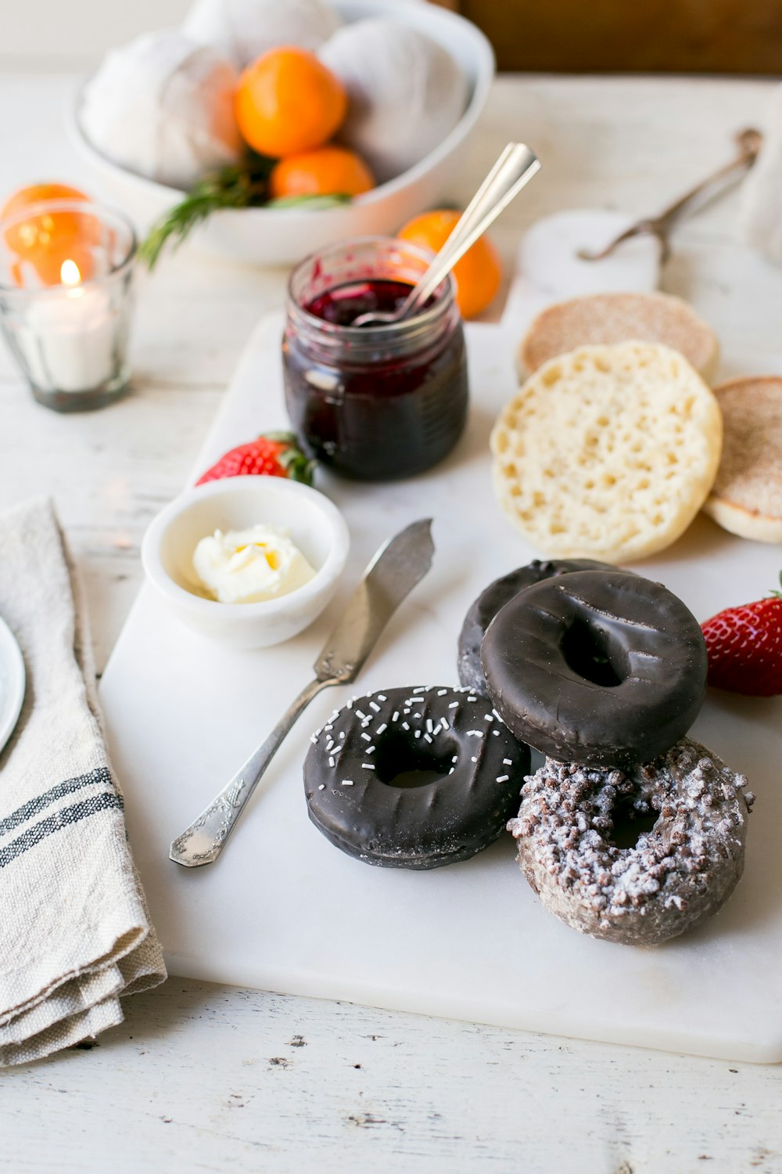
The physical width of the powdered sugar crumb donut @ x=658, y=854 comes out to 0.070 meters.
Comparing the toasted english muffin @ x=608, y=452 with the chocolate glazed donut @ x=390, y=776, the nearer to the camera is the chocolate glazed donut.
The breadth of the toasted english muffin @ x=608, y=452 is about 0.092 meters.
